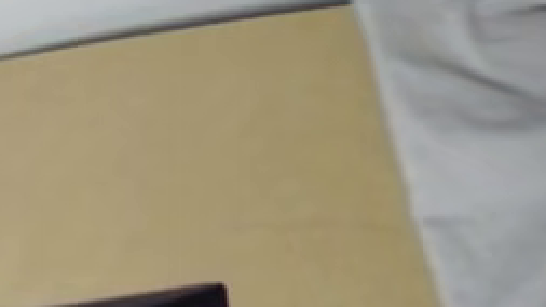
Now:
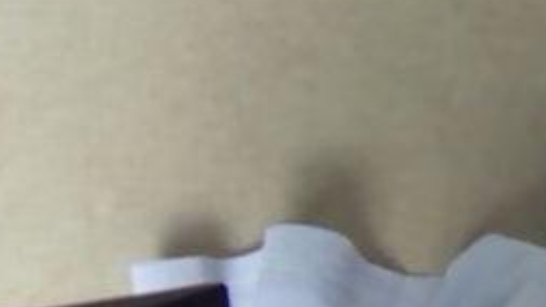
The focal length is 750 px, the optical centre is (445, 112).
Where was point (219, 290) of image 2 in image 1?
on the gripper
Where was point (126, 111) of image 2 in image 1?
out of view
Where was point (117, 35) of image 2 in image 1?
out of view
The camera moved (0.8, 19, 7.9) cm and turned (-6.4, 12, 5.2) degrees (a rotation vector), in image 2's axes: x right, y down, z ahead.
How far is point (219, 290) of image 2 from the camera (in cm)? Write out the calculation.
Match in image 1: it moves with the camera, so can't triangulate
Depth ≈ 10.1 cm
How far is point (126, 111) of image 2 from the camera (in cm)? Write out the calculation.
Match in image 1: out of view, so can't triangulate
Depth ≈ 22.4 cm
